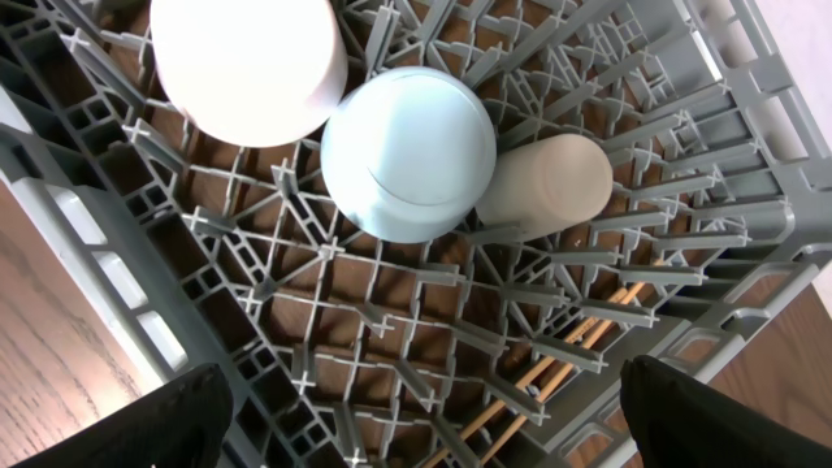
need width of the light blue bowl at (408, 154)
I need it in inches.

3.9 in

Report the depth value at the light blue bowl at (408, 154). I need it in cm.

25.2 cm

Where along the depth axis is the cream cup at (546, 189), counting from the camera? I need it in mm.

265 mm

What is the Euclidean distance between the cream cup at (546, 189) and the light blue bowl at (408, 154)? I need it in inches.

3.5 in

